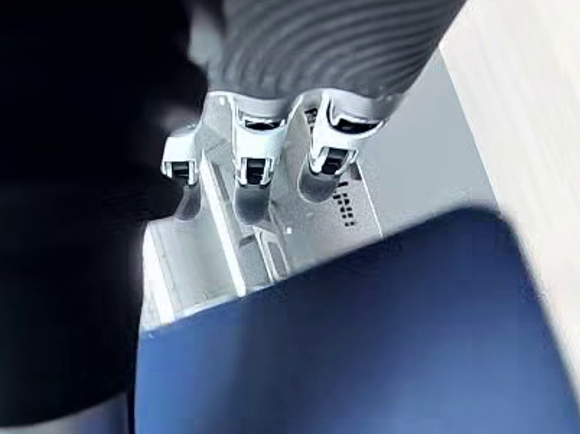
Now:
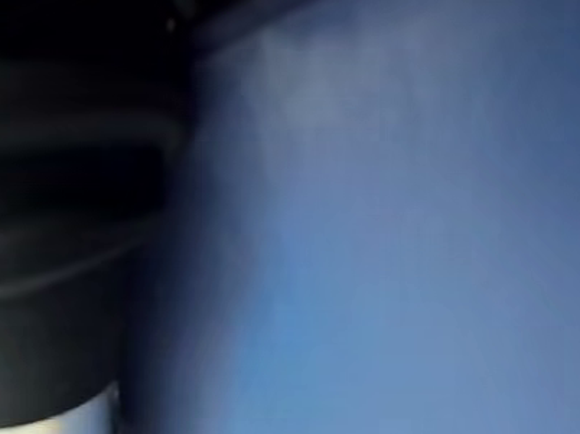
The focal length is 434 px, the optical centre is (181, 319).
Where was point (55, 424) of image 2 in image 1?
moved
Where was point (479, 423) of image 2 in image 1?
out of view
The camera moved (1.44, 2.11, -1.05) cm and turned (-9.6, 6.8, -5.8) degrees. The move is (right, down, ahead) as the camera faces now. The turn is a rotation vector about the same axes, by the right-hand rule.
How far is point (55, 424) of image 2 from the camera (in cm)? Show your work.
In image 1: it moved, so can't triangulate
Depth by eye ≈ 8.3 cm
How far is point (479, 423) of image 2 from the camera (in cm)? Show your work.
In image 1: out of view, so can't triangulate
Depth by eye ≈ 6.8 cm
